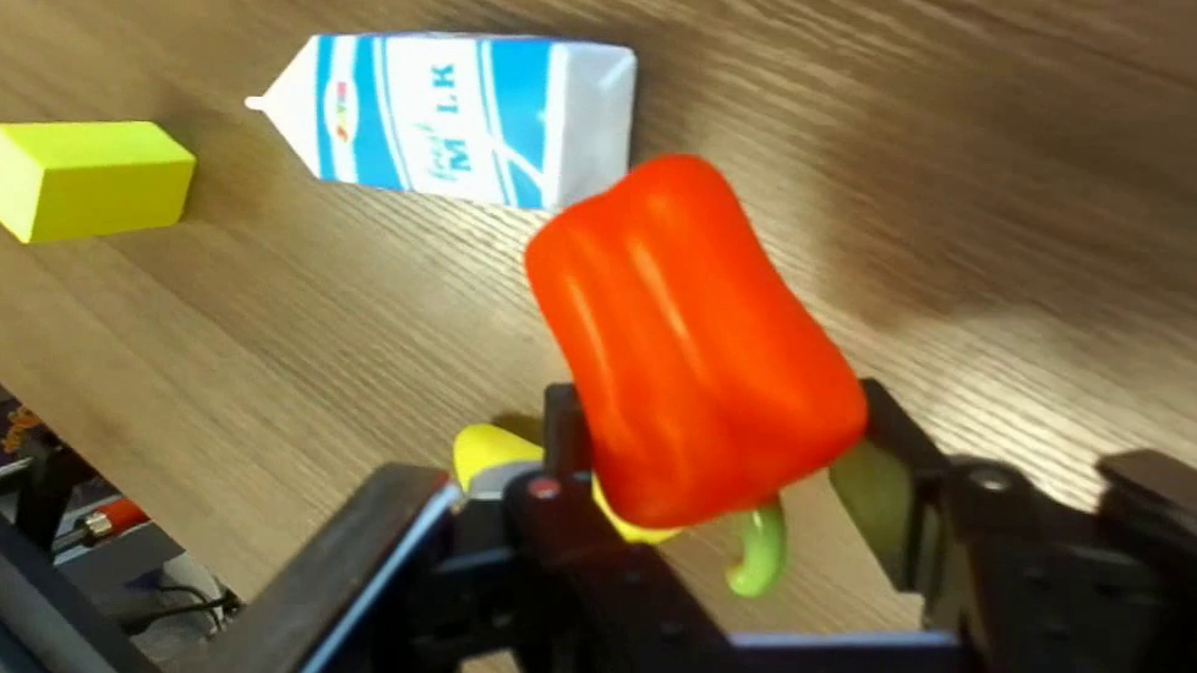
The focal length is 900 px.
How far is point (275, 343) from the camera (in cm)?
32.6
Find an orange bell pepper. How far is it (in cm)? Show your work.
Position in the image: (677, 316)
Endpoints: (591, 198), (767, 500)
Size in pixels = √((767 − 591)² + (500 − 198)²) = 350 px
Real size ≈ 5.7 cm
Depth = focal length × real size ÷ size in pixels = 900 × 5.7 ÷ 350 = 14.7 cm
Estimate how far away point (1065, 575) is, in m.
0.098
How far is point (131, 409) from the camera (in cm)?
37.9
